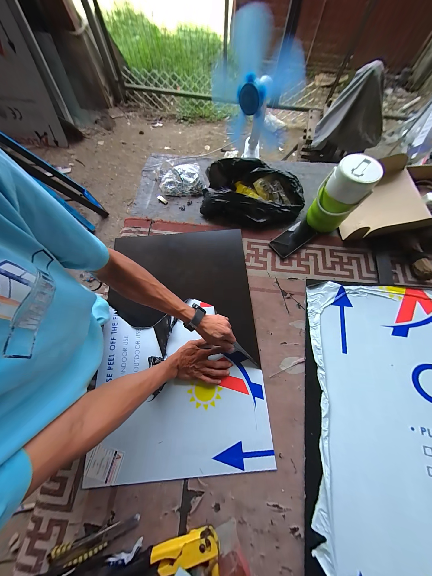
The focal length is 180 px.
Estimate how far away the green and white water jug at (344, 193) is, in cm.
58.4
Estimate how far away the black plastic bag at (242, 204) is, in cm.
66.8
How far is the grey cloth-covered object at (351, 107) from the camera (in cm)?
87.0
